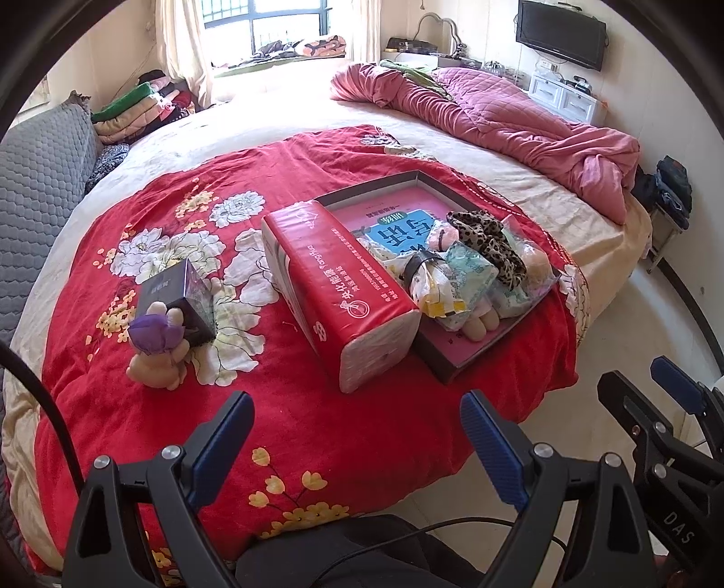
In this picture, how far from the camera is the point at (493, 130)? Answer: Maybe 58.6 centimetres.
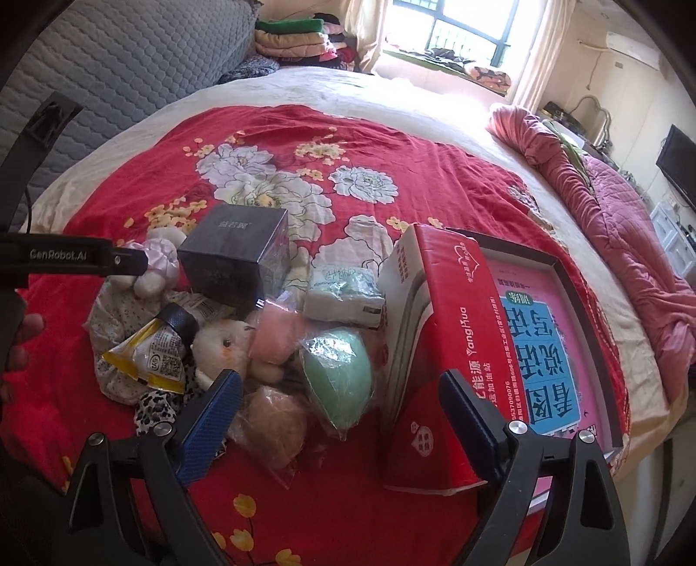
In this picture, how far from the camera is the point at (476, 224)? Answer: Maybe 35.9 centimetres.
